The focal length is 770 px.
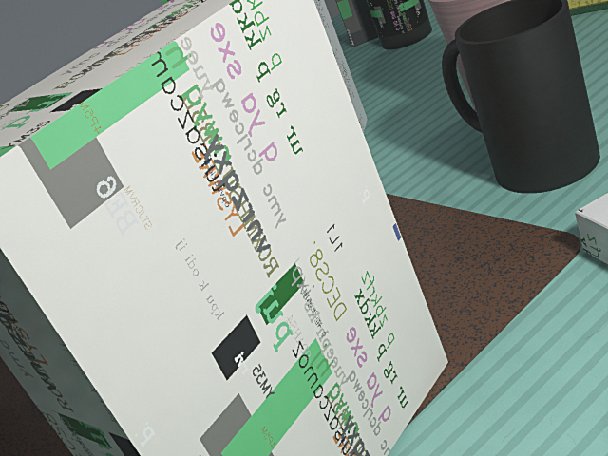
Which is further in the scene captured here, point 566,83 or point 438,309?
point 566,83

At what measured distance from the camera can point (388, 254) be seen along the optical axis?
13.60 inches

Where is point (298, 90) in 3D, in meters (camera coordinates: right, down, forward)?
(-0.002, -0.053, 0.296)

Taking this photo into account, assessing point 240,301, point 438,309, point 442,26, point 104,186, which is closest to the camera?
point 104,186

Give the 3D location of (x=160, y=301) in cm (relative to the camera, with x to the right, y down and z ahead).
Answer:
(-4.7, 2.4, 25.1)

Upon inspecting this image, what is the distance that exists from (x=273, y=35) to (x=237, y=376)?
12.5 cm

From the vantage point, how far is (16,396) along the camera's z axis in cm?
51.7

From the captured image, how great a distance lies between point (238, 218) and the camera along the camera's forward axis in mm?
276

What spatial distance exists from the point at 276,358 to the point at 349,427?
0.191 feet

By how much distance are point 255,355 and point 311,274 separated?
0.042 meters

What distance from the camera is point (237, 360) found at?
0.914 ft

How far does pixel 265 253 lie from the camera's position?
0.287m

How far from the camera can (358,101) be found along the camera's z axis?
67.5 centimetres

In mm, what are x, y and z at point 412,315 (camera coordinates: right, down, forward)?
(51, 41, 363)

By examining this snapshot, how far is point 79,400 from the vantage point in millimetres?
250

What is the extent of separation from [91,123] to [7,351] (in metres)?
0.090

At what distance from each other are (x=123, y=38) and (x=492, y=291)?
243 mm

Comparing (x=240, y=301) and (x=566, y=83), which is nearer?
(x=240, y=301)

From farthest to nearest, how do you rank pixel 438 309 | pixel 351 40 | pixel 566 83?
pixel 351 40
pixel 566 83
pixel 438 309

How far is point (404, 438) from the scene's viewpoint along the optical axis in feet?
1.182

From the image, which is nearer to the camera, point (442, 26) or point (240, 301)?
point (240, 301)

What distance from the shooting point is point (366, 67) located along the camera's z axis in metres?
0.813

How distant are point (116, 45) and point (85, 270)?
9.5cm
